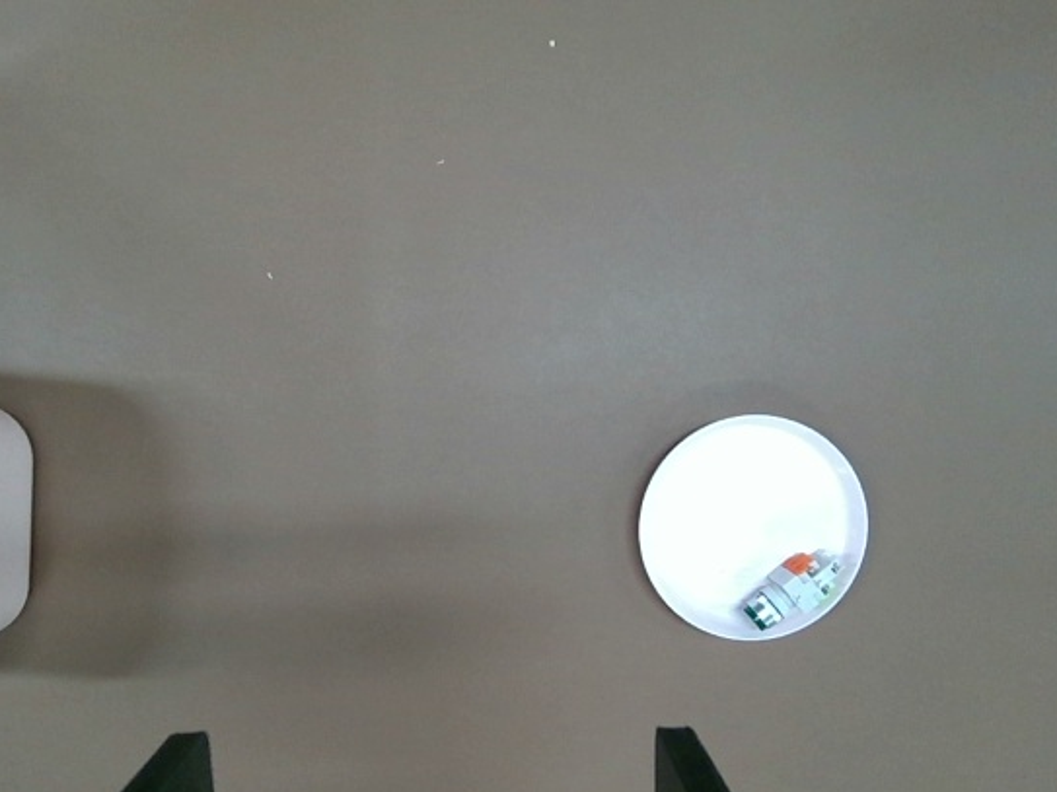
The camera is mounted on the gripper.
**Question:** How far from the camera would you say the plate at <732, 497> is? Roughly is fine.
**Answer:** approx. 62 centimeters

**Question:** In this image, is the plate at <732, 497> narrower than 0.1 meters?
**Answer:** no

